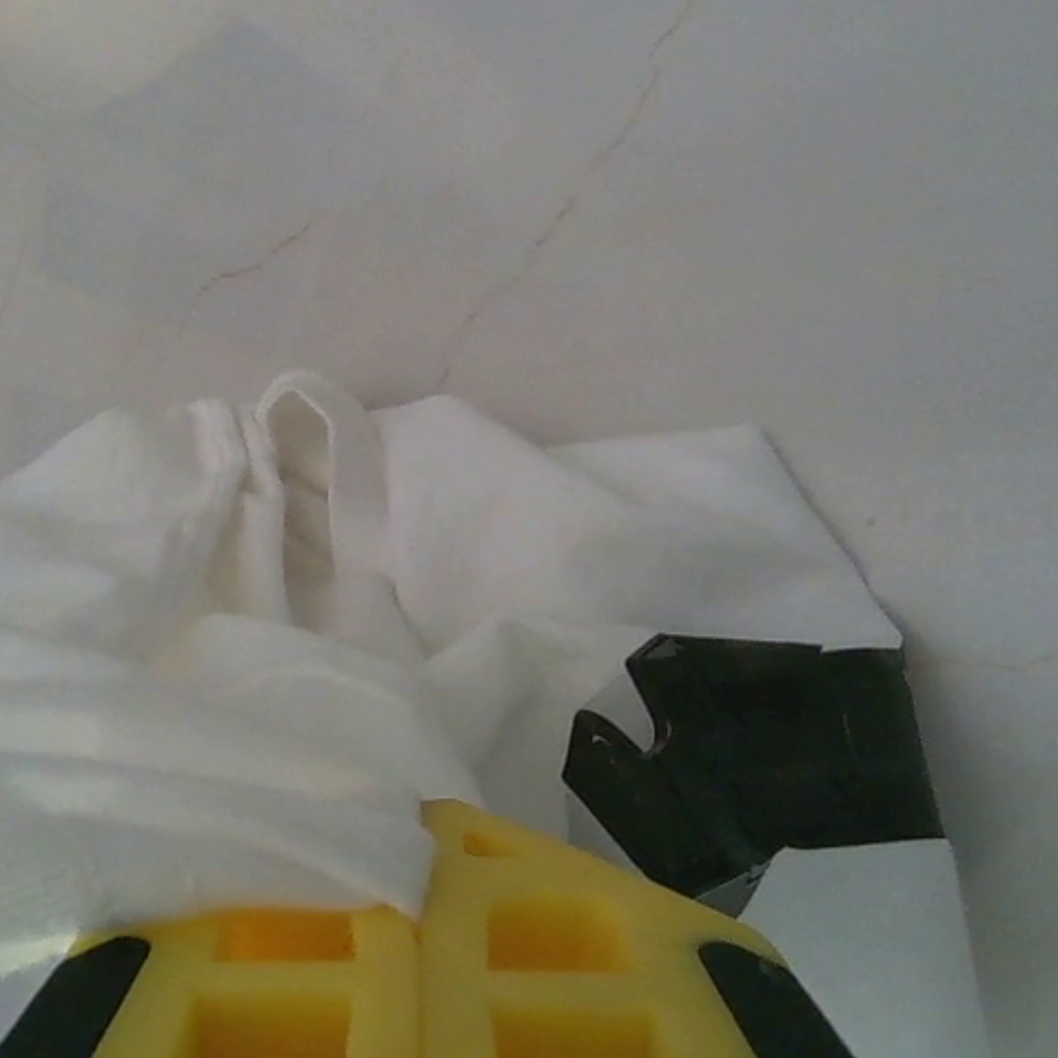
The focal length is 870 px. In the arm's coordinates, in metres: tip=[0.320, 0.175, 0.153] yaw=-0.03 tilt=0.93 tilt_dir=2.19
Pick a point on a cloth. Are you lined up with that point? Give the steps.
Cloth: at (72, 781)
Going straight down, the gripper lands at: (423, 843)
Gap right in the image ≈ -0.011 m
Gap up in the image ≈ 0.007 m
Image right, in the arm's axes = (cos(yaw), sin(yaw)) = (cos(-0.03), sin(-0.03)) = (1.000, -0.030)
Image up, in the arm's axes = (-sin(yaw), cos(yaw)) = (0.030, 1.000)
Move = gap right × image right + gap up × image up = -0.011 × (1.000, -0.030) + 0.007 × (0.030, 1.000) = (-0.011, 0.007) m
New position = tip + move = (0.320, 0.175) + (-0.011, 0.007) = (0.309, 0.182) m
Distance to move = √((-0.011)² + 0.007²) = 0.013 m
Lined up (within 0.02 m)? 0.013 < 0.02, so yes
